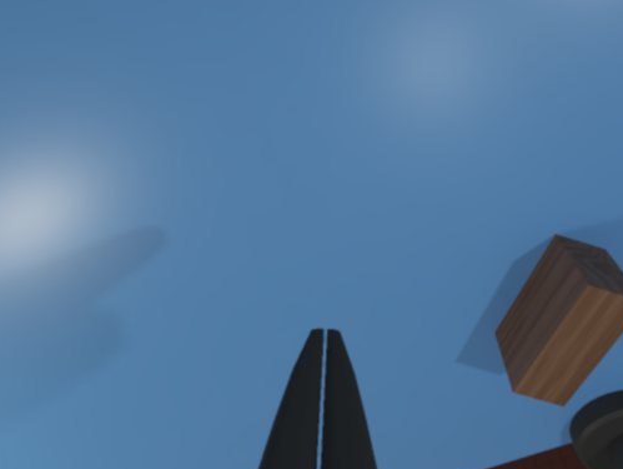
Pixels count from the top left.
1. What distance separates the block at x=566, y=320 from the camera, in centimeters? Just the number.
27.1
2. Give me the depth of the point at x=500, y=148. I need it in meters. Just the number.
0.281
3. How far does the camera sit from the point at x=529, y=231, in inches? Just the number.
12.1
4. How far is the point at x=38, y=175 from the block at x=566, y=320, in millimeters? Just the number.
360
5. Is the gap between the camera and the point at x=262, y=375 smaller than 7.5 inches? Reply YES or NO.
NO.
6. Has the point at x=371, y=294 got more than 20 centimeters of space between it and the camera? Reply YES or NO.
YES.
